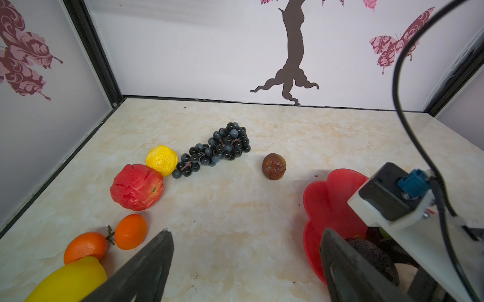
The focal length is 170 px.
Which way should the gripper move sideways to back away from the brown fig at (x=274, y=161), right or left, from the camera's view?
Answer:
left
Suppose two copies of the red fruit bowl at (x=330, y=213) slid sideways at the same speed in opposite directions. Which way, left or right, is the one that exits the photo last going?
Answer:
left
